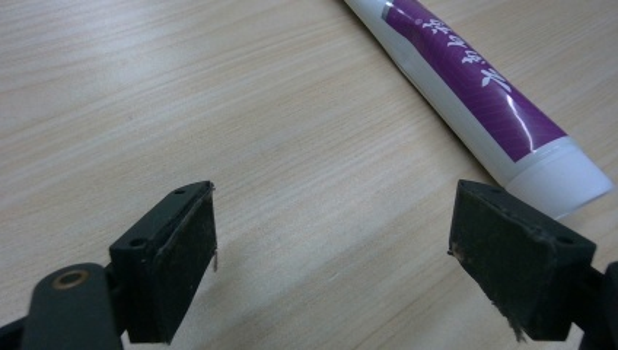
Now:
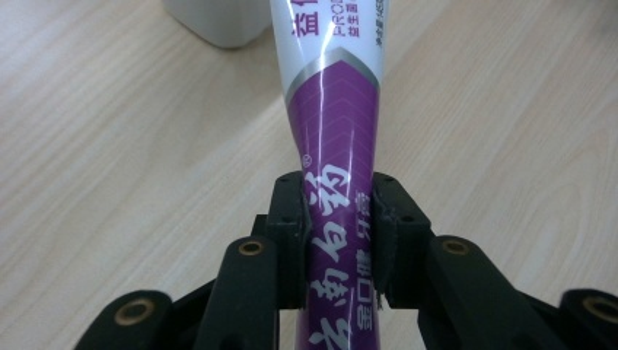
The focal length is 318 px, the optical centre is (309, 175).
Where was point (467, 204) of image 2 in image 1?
[591, 92]
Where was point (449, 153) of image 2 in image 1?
[573, 55]
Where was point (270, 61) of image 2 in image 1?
out of view
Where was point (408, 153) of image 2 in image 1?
[532, 45]
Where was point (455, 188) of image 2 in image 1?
[578, 78]
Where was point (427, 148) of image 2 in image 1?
[551, 46]
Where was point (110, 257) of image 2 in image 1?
[255, 30]
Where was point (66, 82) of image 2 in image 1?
out of view
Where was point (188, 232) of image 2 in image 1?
[325, 35]
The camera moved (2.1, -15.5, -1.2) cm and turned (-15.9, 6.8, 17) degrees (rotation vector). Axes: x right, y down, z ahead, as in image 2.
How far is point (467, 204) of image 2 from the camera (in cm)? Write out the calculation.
Same point in image 1: (591, 92)
Lens distortion: small
Corrected for the turn = (591, 92) rotated by (15.9, -6.8, -17) degrees = (516, -81)
Shift in y = -81 - 204 = -285 px
Pixels from centre = -81 - 175 = -256 px
Depth = (focal length * move down - pixels from centre * move ahead) / shift = (318 * (-15.5) - (-256) * (-1.2)) / (-285) = (-4929 - 307.2) / (-285) = -5236.2 / (-285) = 18.4 cm
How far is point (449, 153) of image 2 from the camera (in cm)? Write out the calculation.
Same point in image 1: (573, 55)
Lens distortion: small
Corrected for the turn = (573, 55) rotated by (15.9, -6.8, -17) degrees = (494, -123)
Shift in y = -123 - 153 = -276 px
Pixels from centre = -123 - 175 = -298 px
Depth = (focal length * move down - pixels from centre * move ahead) / shift = (318 * (-15.5) - (-298) * (-1.2)) / (-276) = (-4929 - 357.6) / (-276) = -5286.6 / (-276) = 19.2 cm
